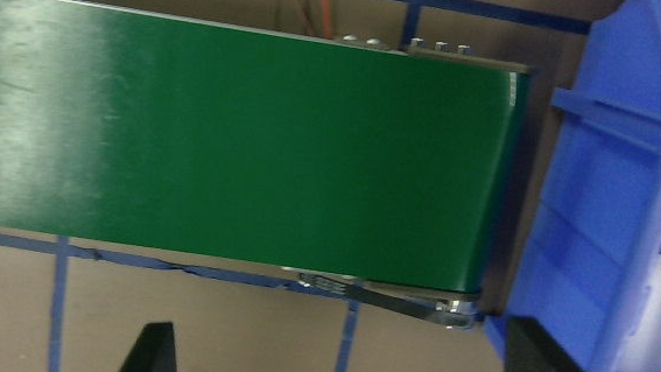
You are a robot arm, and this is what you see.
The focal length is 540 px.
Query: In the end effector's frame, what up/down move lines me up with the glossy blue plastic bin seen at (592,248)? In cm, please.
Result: 3.2cm down
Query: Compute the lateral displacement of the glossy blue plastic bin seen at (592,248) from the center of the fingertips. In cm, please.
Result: 17.2cm to the right
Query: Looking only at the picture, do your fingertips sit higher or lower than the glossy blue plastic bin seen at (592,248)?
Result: lower
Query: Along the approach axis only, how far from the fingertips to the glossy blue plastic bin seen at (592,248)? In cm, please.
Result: about 17.5cm
